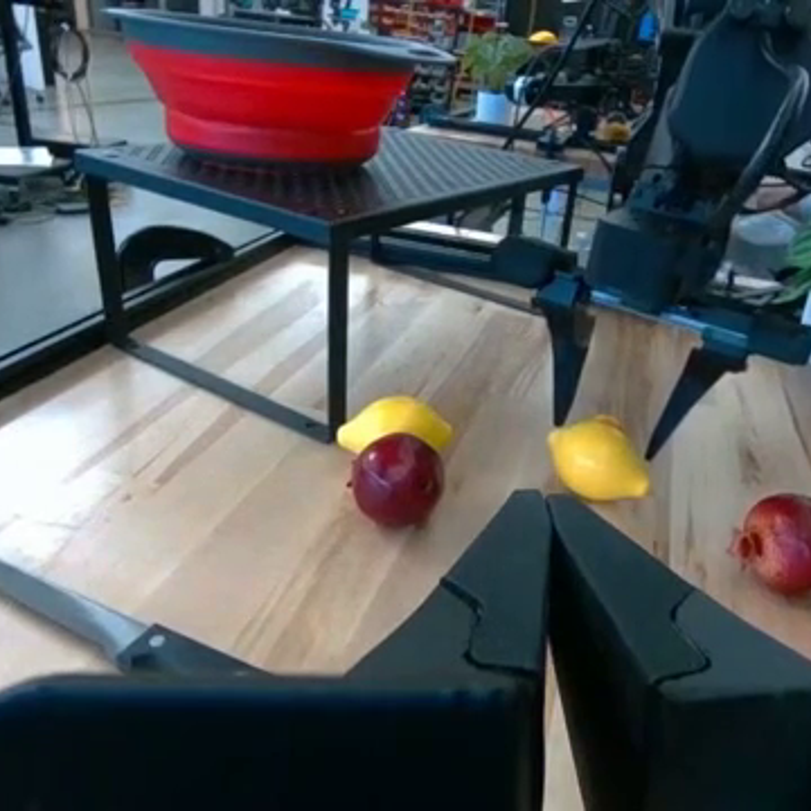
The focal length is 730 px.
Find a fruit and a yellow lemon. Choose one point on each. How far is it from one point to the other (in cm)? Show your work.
Fruit: pixel (787, 544), depth: about 35.5 cm
Yellow lemon: pixel (600, 469), depth: about 41.2 cm
Gap in the image plane: about 8.8 cm
Depth gap = 41.2 - 35.5 = 5.7 cm
Total distance = sqrt(gap in the image plane^2 + depth gap^2) = sqrt(8.8^2 + 5.7^2) = 10.5 cm
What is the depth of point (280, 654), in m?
0.298
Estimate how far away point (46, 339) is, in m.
0.506
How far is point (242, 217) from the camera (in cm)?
40.9
